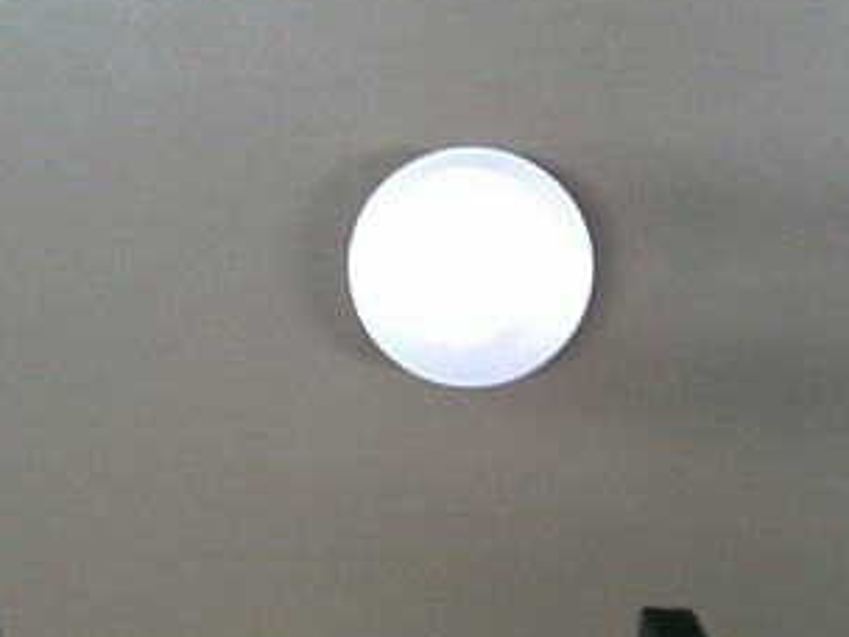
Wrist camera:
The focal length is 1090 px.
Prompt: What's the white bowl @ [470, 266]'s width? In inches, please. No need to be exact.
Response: approximately 5 inches

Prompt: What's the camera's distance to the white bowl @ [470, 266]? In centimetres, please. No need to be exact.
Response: approximately 57 centimetres

